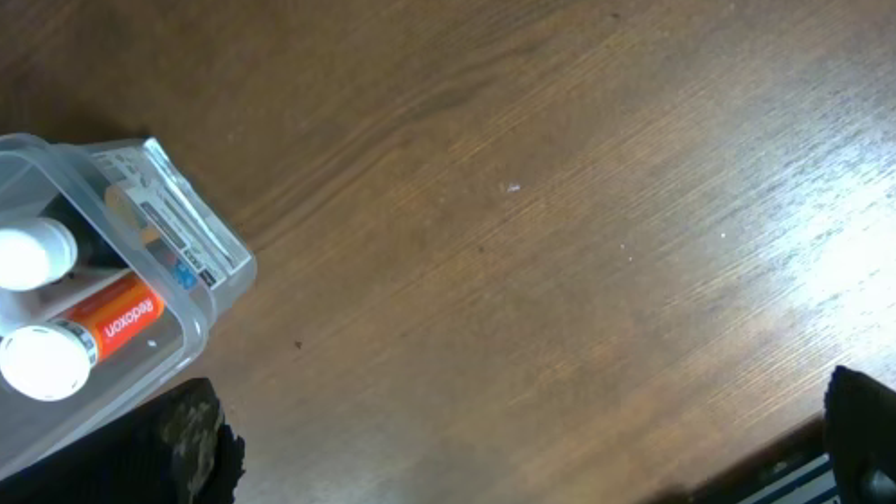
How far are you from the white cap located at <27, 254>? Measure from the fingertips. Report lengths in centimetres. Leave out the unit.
26.0

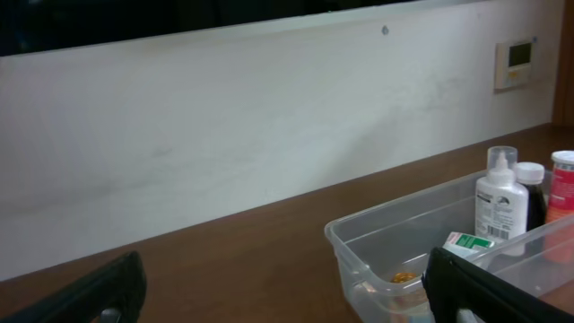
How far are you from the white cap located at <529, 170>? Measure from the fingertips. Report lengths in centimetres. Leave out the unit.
41.5

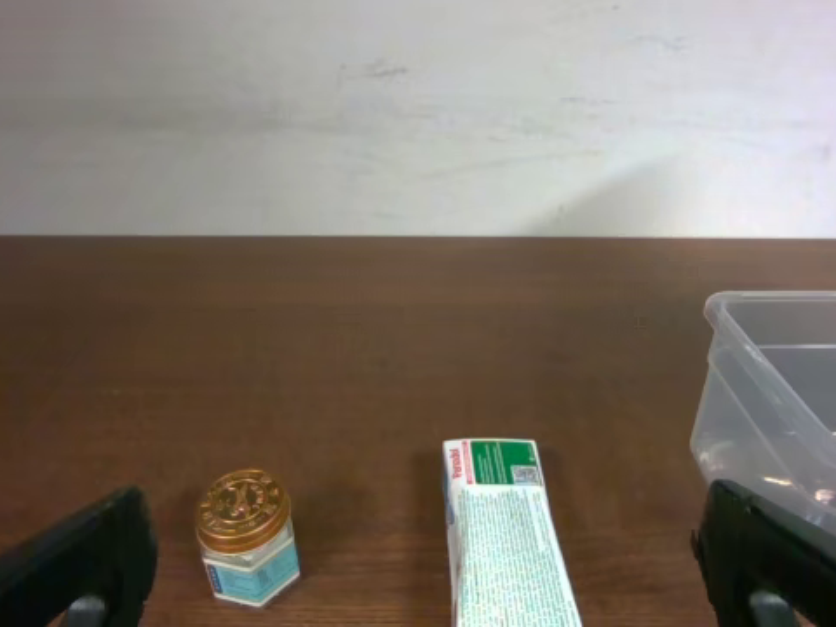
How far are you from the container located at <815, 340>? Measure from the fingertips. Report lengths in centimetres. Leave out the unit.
31.3

